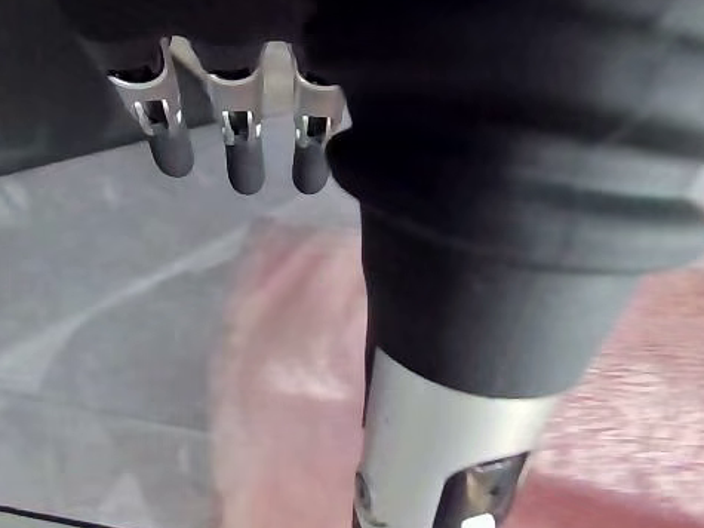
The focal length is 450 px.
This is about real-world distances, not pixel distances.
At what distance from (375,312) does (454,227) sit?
0.021 m

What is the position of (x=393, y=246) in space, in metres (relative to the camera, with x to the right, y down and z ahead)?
(0.005, -0.002, 0.060)

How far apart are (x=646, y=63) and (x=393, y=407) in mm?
55

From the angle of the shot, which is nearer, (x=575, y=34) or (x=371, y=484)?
(x=575, y=34)

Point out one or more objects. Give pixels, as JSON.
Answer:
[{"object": "pink towel", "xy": [675, 384]}]

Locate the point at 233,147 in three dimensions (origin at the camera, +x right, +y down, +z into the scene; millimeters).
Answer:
(-44, -43, 160)

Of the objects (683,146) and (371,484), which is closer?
(683,146)

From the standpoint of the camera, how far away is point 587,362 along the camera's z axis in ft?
0.228

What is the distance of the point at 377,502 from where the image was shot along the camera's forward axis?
81mm

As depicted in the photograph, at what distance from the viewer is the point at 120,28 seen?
0.079 meters

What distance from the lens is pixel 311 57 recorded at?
2.57 inches

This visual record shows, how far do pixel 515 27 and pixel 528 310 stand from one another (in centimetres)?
3.3

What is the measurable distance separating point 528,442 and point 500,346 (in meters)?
0.022

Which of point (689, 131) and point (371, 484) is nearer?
point (689, 131)

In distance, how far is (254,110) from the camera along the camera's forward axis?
0.475 feet

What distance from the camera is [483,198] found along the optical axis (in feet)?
0.172

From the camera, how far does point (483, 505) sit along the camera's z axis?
0.073 metres

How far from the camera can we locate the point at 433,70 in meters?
0.053
